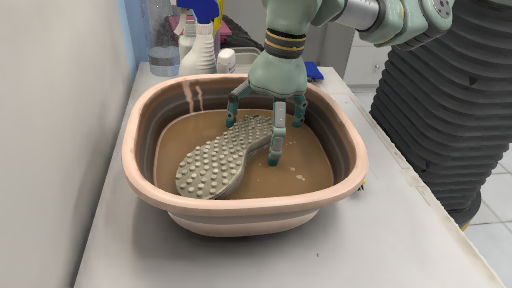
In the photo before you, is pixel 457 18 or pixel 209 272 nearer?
pixel 209 272

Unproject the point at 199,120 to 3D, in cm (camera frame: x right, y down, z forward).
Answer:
(-10.5, -4.4, 60.1)

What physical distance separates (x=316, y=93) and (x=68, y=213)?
430 mm

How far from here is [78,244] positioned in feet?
1.428

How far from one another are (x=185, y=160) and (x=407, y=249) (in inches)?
13.86

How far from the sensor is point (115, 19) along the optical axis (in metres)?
0.686

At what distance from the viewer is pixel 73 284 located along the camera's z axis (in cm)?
41.3

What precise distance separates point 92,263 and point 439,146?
0.959 metres

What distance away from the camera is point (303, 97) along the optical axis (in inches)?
22.16

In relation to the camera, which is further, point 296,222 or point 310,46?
point 310,46

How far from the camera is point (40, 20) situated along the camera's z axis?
36.0 cm

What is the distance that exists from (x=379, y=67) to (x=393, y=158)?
1777mm

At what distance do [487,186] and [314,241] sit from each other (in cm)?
161.9

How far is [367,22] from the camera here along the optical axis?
0.492m

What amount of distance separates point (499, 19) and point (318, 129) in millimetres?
555

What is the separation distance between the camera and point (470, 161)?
1006 mm

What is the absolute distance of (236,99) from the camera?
55.0 centimetres

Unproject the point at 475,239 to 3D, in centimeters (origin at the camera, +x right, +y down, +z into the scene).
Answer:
(94.1, 40.9, 138.9)

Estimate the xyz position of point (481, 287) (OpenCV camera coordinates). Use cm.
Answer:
(30.1, 19.2, 43.2)

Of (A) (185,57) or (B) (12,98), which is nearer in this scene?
(B) (12,98)

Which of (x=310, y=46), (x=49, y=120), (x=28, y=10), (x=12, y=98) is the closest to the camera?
(x=12, y=98)

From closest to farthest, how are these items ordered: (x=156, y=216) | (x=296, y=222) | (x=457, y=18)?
(x=296, y=222) < (x=156, y=216) < (x=457, y=18)

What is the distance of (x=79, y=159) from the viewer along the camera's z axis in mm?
453
